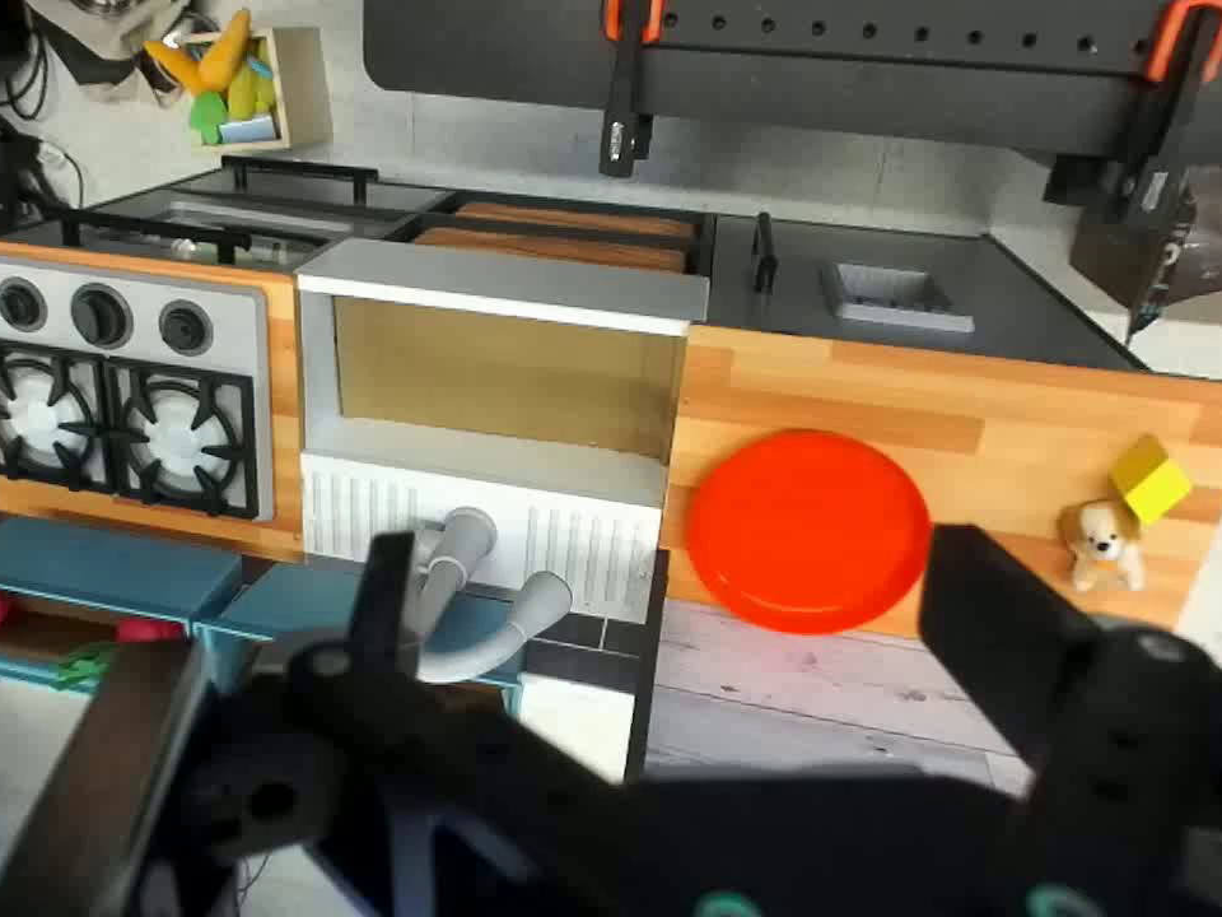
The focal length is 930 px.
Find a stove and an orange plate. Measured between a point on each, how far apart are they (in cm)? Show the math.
Stove: pixel (122, 394), depth ≈ 88.4 cm
Orange plate: pixel (808, 530), depth ≈ 76.7 cm
Difference in the image plane ≈ 62.5 cm
Depth difference = 88.4 − 76.7 = 11.7 cm
Straight-line distance = √(difference in the image plane² + depth difference²) = √(62.5² + 11.7²) = 63.6 cm
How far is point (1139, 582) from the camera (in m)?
0.698
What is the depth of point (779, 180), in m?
1.295
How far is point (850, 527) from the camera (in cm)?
75.6
